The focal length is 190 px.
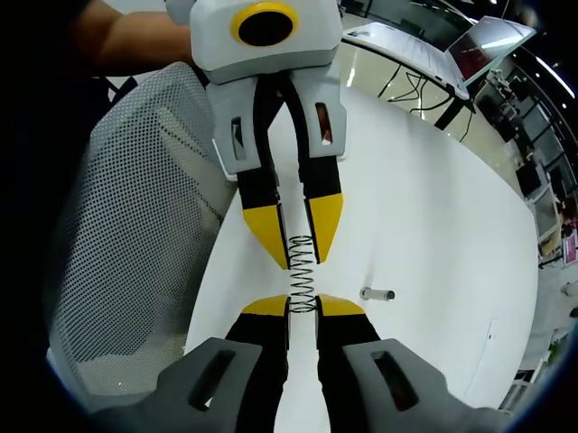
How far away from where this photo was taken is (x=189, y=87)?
5.89 inches

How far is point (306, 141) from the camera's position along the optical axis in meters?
0.104

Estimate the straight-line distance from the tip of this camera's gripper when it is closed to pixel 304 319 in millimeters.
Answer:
94

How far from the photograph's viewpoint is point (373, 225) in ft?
0.811

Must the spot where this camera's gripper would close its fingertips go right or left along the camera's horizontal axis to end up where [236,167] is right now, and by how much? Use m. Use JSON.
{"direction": "left", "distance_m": 0.039}

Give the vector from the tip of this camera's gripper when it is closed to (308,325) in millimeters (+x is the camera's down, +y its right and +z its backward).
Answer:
(67, 10, -70)

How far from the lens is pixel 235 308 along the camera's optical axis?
0.195 m

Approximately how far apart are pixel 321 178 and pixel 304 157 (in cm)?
1.5

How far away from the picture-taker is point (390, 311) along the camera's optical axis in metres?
0.207

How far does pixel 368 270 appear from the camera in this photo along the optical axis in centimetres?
22.5

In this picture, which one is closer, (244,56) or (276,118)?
(244,56)

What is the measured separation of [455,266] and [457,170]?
0.231 m

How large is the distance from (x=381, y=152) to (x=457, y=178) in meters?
0.211

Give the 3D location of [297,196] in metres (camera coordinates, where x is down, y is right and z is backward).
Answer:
(-0.024, 0.002, -0.252)

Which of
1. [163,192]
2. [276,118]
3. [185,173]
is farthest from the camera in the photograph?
[276,118]

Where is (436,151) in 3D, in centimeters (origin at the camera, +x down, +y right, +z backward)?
(-14.1, 31.3, -32.5)

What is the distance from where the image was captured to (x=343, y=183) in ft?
0.871

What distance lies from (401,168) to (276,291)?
10.96 inches

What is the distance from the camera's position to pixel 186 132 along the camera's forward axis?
17.7 centimetres

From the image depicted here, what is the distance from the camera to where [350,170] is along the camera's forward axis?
0.275m

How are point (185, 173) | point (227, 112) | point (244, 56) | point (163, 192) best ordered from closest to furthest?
point (244, 56) < point (227, 112) < point (163, 192) < point (185, 173)

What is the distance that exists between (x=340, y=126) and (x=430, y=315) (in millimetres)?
288

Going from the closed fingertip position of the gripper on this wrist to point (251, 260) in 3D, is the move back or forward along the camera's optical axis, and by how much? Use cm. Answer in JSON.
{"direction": "forward", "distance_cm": 9.2}

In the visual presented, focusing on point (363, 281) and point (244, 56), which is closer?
point (244, 56)

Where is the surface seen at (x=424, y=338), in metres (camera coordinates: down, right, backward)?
(0.186, 0.191, -0.192)

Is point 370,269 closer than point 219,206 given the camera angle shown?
Yes
